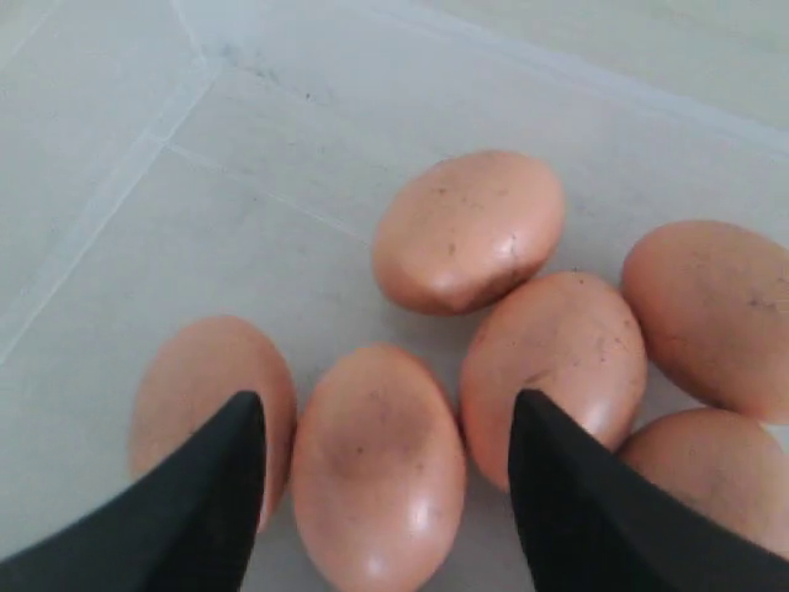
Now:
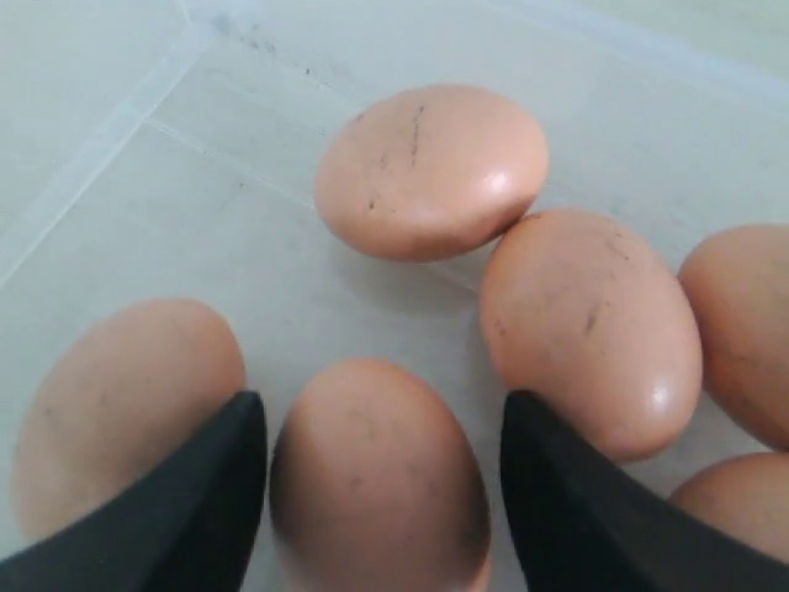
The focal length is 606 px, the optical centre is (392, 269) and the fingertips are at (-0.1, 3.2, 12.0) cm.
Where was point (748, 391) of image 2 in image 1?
[683, 362]
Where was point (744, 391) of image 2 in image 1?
[679, 363]
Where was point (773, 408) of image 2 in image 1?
[701, 376]
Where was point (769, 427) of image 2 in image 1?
[702, 389]
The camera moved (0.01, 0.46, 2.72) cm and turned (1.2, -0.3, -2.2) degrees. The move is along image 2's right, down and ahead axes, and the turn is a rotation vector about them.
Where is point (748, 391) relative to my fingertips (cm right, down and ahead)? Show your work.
Same point in image 1: (683, 362)
Lens distortion: small
With the camera's turn undone = (683, 362) rotated by (-1.2, 0.3, 2.2) degrees = (684, 387)
Disparity in x = 684 - 748 = -64 px
Pixels from centre = 684 - 392 = 292 px
Depth = (focal length * move right - pixels from centre * move ahead) / disparity = (606 * 0.01 - 292 * 2.72) / (-64) = (6.06 - 794.24) / (-64) = -788.18 / (-64) = 12.3 cm
Right of the camera = (x - centre x) * depth / focal length = (748 - 392) * 12.3 / 606 = 7.2 cm
Down from the camera = (y - centre y) * depth / focal length = (391 - 269) * 12.3 / 606 = 2.5 cm
From the fingertips = (right, down, depth) - fingertips = (7.2, 2.5, 12.3) - (-0.1, 3.2, 12.0) = (7.3, -0.7, 0.3) cm
If I closed now, would that point be between the fingertips? no
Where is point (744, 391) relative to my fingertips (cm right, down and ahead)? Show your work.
Same point in image 1: (679, 363)
Lens distortion: small
With the camera's turn undone = (679, 363) rotated by (-1.2, 0.3, 2.2) degrees = (680, 387)
Disparity in x = 680 - 744 = -64 px
Pixels from centre = 680 - 392 = 288 px
Depth = (focal length * move right - pixels from centre * move ahead) / disparity = (606 * 0.01 - 288 * 2.72) / (-64) = (6.06 - 783.36) / (-64) = -777.3 / (-64) = 12.1 cm
Right of the camera = (x - centre x) * depth / focal length = (744 - 392) * 12.1 / 606 = 7.0 cm
Down from the camera = (y - centre y) * depth / focal length = (391 - 269) * 12.1 / 606 = 2.4 cm
From the fingertips = (right, down, depth) - fingertips = (7.0, 2.4, 12.1) - (-0.1, 3.2, 12.0) = (7.1, -0.8, 0.1) cm
If I closed now, would that point be between the fingertips? no
